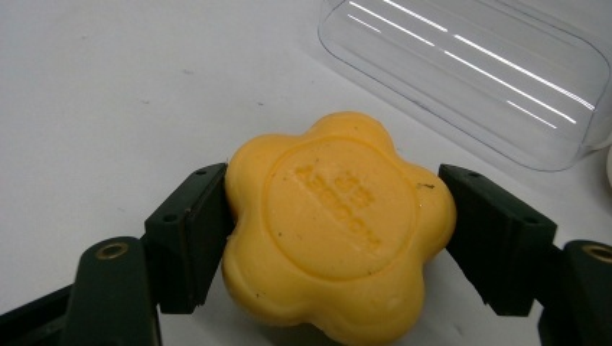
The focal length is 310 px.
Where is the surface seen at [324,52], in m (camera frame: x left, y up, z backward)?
(-0.009, 0.056, -0.147)

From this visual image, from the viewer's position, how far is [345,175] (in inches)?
3.15

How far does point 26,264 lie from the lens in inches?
3.89

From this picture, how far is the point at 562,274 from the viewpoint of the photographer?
6.0 centimetres

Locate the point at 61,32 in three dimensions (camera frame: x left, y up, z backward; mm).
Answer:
(112, 64, -143)

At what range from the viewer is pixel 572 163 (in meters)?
0.128

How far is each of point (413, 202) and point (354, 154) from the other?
19 millimetres

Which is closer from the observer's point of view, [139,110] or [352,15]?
[139,110]

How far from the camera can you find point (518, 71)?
0.149 m

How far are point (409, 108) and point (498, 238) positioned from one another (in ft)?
0.259

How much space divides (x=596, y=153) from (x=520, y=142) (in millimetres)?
32

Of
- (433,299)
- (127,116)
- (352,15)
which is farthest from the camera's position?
(352,15)

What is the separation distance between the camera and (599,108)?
0.142m

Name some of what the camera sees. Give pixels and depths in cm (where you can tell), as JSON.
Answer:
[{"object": "white table", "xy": [108, 87], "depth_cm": 13.1}, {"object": "clear plastic lid", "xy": [474, 71]}]

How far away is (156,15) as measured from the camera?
151 millimetres

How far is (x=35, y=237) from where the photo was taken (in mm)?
103

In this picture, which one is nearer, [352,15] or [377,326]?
[377,326]

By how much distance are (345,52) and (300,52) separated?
0.069ft
